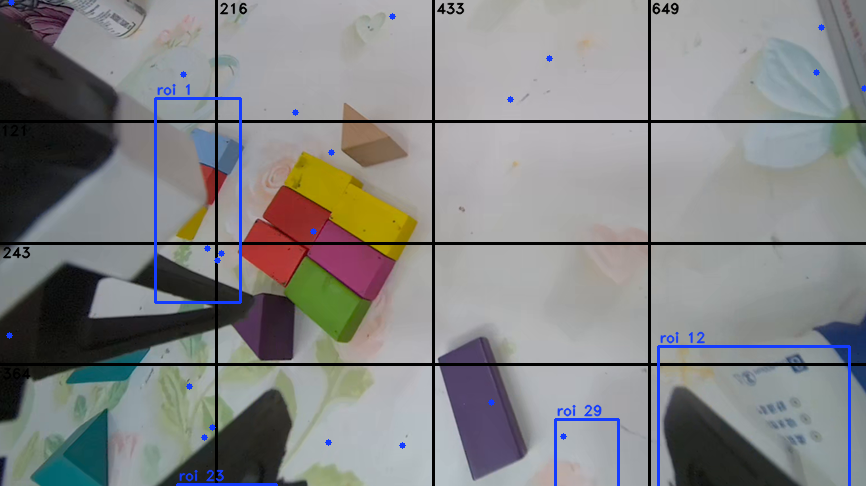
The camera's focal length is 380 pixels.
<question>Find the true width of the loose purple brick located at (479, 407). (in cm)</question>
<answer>3.2 cm</answer>
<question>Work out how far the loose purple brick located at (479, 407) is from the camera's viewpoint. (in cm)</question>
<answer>21.0 cm</answer>
